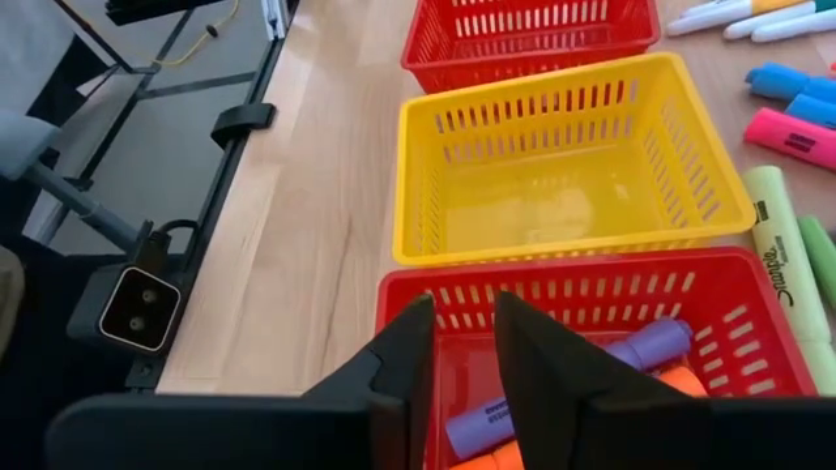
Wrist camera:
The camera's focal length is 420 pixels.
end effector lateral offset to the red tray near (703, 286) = 0.11 meters to the right.
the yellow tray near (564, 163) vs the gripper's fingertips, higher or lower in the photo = Higher.
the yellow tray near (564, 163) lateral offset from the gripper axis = 0.08 meters to the right.
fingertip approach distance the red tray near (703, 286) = 0.06 meters.
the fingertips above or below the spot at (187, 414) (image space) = Above.
